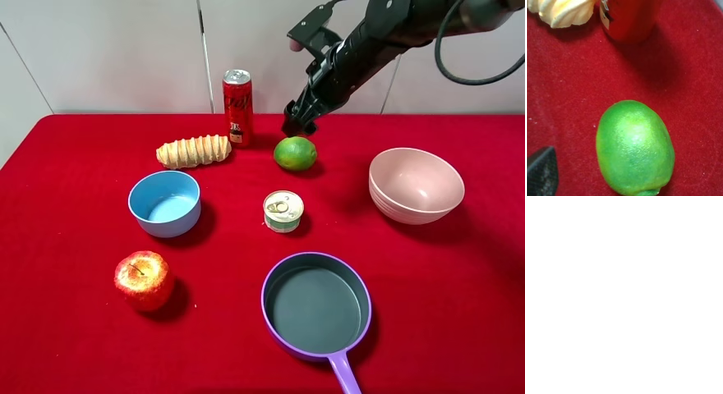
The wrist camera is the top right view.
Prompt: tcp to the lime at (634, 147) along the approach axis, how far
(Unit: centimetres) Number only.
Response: 5.7

